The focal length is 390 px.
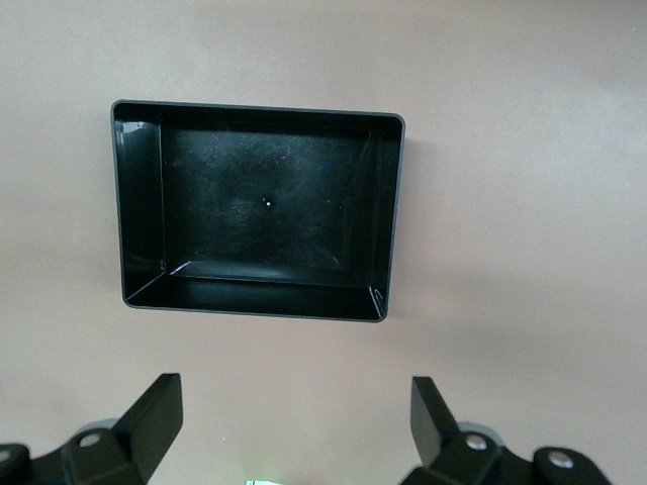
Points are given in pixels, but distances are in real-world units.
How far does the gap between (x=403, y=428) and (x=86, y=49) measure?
0.70 metres

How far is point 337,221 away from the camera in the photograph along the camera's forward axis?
54.4cm

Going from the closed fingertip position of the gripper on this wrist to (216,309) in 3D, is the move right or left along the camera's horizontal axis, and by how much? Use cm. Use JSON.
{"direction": "left", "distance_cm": 11.9}

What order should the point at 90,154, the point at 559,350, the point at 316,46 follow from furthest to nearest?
1. the point at 559,350
2. the point at 90,154
3. the point at 316,46

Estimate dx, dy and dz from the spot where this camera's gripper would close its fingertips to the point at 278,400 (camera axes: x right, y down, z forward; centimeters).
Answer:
(-6.3, 18.3, 43.9)

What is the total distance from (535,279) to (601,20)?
33.9cm

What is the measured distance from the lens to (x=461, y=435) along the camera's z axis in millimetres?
109

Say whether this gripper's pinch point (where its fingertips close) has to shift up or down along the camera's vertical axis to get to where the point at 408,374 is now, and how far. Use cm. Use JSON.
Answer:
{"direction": "down", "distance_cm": 13.7}

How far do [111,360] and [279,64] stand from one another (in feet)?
1.64

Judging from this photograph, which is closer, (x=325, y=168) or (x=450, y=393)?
(x=325, y=168)

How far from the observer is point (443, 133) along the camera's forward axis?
51.6 centimetres

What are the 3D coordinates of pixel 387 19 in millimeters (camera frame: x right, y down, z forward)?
(77, -283, 489)

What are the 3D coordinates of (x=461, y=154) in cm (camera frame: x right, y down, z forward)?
(18.1, -12.0, 52.1)

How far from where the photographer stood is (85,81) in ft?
1.68

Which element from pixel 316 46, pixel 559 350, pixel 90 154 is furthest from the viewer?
pixel 559 350

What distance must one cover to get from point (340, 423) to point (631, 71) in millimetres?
632

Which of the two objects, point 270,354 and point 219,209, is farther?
point 270,354

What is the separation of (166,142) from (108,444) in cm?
48.8

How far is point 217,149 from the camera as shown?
52.7 cm

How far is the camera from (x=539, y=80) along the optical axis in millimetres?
499

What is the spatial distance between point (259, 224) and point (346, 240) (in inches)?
4.87

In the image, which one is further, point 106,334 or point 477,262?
point 106,334

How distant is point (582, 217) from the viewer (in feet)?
1.75

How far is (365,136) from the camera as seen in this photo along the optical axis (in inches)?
20.35

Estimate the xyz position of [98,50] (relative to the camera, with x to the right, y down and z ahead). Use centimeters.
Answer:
(-29.6, -25.3, 50.4)

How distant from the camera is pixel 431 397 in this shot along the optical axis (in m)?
0.13

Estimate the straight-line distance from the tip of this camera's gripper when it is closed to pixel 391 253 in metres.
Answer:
0.32
